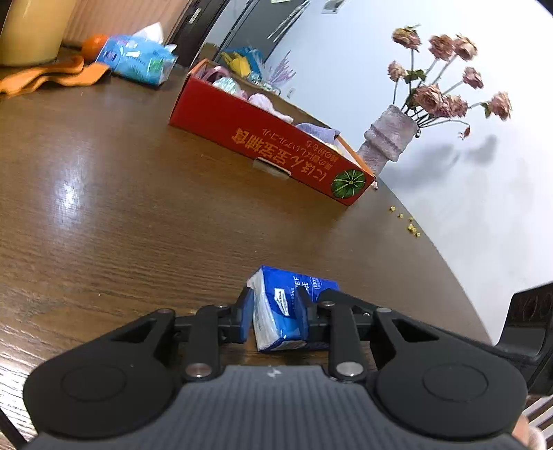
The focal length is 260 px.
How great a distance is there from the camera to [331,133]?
0.503 m

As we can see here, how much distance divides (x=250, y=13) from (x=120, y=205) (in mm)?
3087

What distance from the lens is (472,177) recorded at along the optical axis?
0.638 metres

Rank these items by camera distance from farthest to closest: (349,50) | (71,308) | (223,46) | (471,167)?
(223,46) > (349,50) > (471,167) > (71,308)

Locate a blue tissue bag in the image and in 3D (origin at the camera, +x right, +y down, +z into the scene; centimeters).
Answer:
[138,59], at (-22.3, -27.9, 30.7)

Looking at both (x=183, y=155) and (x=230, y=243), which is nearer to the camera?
(x=230, y=243)

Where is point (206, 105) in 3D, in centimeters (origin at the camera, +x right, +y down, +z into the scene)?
(-8.4, -15.3, 28.1)

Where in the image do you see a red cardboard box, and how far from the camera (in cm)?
(263, 138), 32.8 cm

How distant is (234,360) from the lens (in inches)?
5.20

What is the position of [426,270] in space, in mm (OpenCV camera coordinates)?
(318, 84, 474)

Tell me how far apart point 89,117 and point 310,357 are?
1.024 ft

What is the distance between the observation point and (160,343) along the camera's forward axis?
70mm

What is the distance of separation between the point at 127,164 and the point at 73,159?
0.052 m

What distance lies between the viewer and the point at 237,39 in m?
2.309

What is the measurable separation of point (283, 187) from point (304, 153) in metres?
0.059

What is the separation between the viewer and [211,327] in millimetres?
83

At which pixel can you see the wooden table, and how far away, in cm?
(138, 207), 17.3 cm

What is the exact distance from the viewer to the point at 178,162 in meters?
0.245

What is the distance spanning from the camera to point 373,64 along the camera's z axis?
3.749 feet

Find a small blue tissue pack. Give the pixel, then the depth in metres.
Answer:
(282, 312), 0.141 metres

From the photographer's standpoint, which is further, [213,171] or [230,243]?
[213,171]
